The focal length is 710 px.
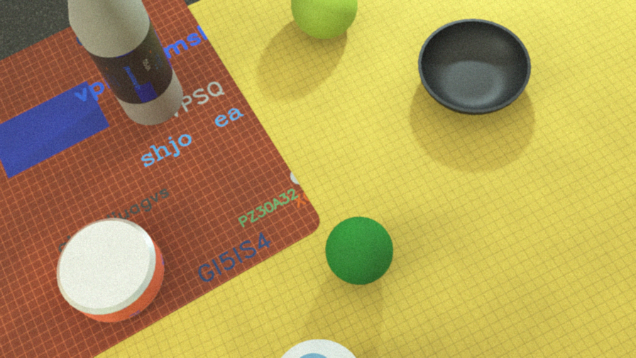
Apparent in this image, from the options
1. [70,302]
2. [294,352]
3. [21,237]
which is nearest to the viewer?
[294,352]

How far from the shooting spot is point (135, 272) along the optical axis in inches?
23.35

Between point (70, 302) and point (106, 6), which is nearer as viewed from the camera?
point (106, 6)

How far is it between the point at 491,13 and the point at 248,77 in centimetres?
25.3

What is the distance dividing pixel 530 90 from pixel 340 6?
0.198 metres

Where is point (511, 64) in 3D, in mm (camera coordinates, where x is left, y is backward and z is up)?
(-184, -679, 109)

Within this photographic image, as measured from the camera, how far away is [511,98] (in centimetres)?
64.3

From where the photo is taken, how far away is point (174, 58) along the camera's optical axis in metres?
0.724

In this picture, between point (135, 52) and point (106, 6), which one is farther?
point (135, 52)

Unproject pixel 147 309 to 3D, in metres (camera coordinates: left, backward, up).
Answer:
(0.147, -0.615, -0.113)

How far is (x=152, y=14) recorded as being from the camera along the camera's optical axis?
75.0cm

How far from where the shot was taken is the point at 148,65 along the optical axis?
0.618m

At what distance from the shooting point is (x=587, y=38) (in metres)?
0.697

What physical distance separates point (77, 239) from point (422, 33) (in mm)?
383

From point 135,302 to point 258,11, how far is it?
32.8 cm

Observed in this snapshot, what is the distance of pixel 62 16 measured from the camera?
1607 mm

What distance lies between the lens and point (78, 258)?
0.602 m
